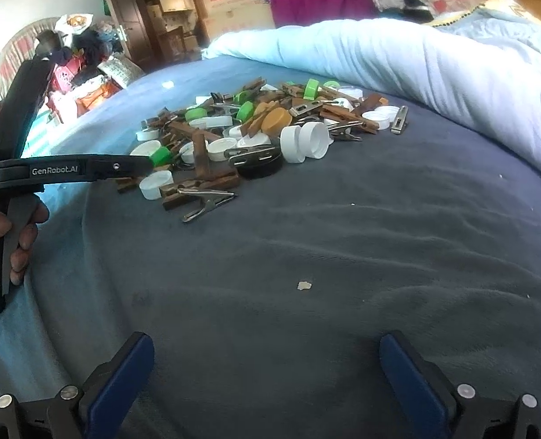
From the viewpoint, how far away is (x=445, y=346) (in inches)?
3.46

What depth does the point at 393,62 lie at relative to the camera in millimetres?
294

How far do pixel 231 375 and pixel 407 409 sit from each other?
0.071 m

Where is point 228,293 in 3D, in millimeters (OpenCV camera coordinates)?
(-21, 37, 131)

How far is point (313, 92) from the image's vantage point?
0.977 ft

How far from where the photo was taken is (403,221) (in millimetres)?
149

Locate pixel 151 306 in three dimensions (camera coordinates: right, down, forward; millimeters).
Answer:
(-65, 45, 130)

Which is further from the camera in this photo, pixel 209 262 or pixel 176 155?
pixel 176 155

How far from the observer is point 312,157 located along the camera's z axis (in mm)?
224

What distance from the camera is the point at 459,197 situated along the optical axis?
0.517ft

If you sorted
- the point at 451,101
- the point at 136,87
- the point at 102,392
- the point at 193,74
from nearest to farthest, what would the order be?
the point at 102,392
the point at 451,101
the point at 193,74
the point at 136,87

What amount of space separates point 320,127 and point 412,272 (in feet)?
0.483

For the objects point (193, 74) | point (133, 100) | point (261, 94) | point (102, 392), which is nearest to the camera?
point (102, 392)

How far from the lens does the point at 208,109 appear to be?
0.348m

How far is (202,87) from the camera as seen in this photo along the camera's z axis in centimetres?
55.6

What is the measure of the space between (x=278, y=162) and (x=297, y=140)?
0.98 inches

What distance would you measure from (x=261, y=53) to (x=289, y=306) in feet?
2.320

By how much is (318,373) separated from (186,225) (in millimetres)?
130

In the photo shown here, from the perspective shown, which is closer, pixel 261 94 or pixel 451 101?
pixel 451 101

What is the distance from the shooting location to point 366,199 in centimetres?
17.0

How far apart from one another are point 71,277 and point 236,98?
302mm

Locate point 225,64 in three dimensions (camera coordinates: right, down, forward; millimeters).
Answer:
(-146, -536, 804)

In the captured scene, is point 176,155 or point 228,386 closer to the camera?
point 228,386
